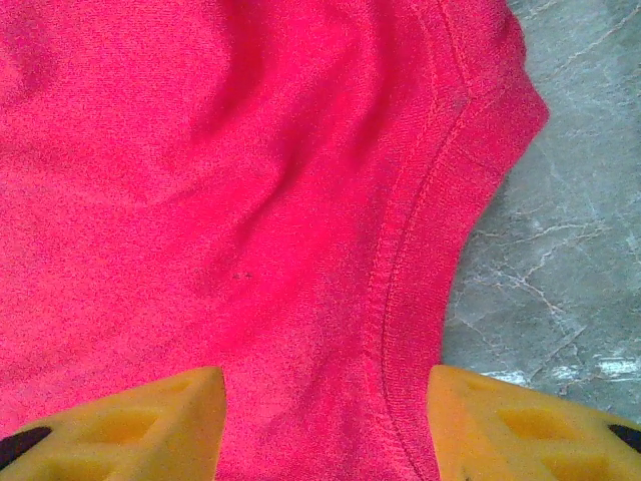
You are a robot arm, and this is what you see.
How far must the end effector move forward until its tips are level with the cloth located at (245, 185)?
Still 68 millimetres.
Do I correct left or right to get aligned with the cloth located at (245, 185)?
Hmm, left.
